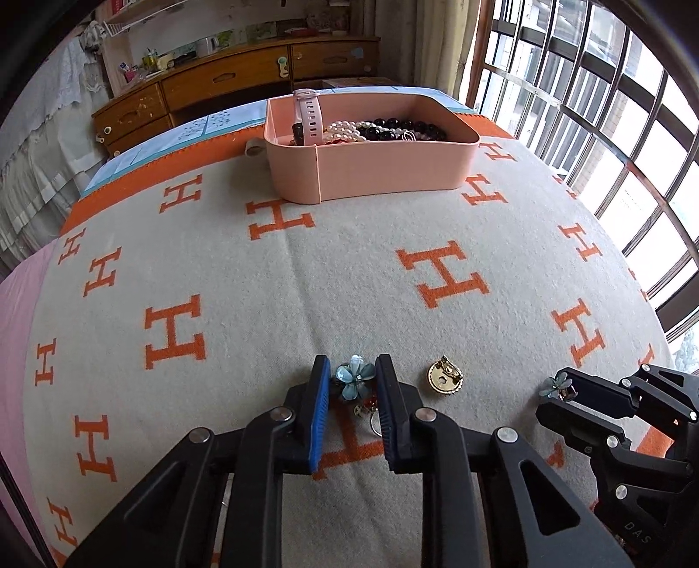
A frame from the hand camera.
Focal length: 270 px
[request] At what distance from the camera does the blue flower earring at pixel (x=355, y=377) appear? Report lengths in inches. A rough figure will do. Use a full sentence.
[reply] Seen from the camera, the blue flower earring at pixel (x=355, y=377) lies at a depth of 5 inches.
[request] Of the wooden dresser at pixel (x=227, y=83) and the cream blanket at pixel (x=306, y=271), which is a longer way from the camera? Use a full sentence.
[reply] Of the wooden dresser at pixel (x=227, y=83) and the cream blanket at pixel (x=306, y=271), the more distant from the viewpoint is the wooden dresser.
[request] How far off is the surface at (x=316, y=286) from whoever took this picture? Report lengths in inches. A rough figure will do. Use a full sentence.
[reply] Judging by eye, the surface at (x=316, y=286) is 6 inches from the camera.
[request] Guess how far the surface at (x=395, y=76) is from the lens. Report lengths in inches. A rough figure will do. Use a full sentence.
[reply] The camera sees the surface at (x=395, y=76) at a depth of 30 inches.
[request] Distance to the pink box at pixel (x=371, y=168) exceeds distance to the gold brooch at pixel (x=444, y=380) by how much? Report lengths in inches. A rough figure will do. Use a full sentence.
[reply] The depth of the pink box at pixel (x=371, y=168) exceeds that of the gold brooch at pixel (x=444, y=380) by 2 inches.
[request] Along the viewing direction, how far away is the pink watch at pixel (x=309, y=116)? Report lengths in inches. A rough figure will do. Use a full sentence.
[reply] From where the picture was taken, the pink watch at pixel (x=309, y=116) is about 7 inches away.
